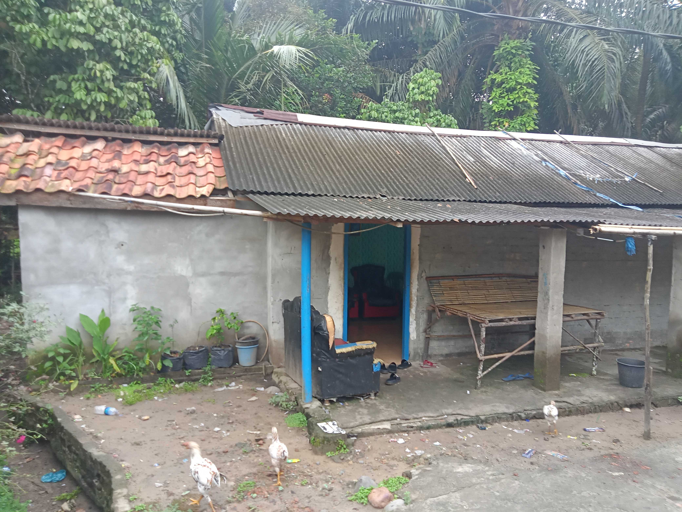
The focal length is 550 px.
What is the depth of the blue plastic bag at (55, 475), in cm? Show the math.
Edge pixels: (40, 480), (66, 474)
Actual size ≈ 24.6 cm
Size in the image = √((66 − 40)² + (480 − 474)²) = 27 px
Distance = focal length × actual size / size in the image = 550 × 24.6 / 27 = 501.1 cm
